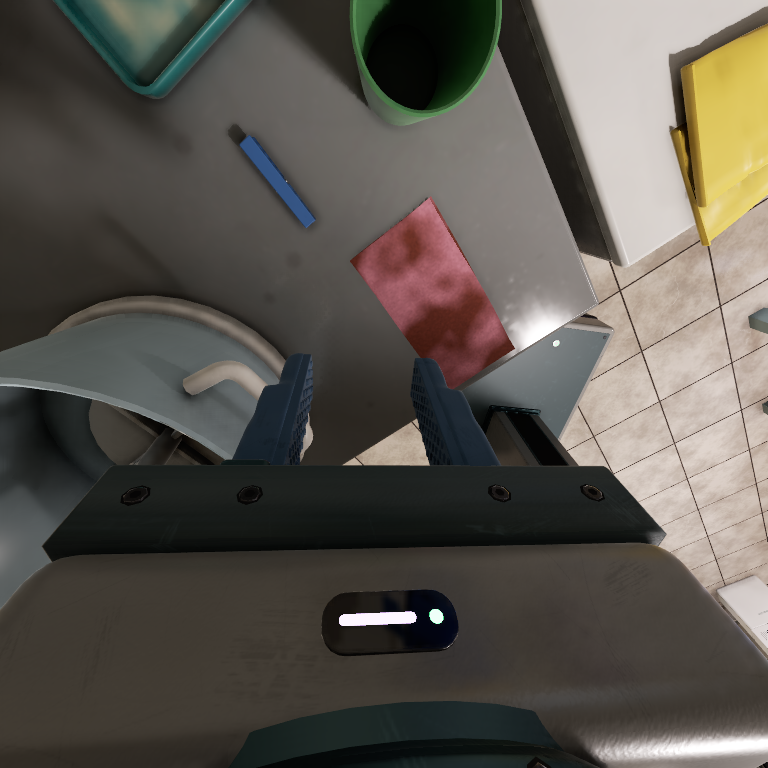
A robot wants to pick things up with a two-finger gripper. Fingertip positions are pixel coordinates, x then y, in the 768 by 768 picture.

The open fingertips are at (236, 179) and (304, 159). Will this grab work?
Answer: Yes

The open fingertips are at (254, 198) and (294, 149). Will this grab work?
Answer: Yes

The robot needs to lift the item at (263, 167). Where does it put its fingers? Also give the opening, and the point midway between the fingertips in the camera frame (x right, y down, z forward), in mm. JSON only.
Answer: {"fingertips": [[266, 198], [297, 169]], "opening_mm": 34, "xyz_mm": [-83, -163, 284]}

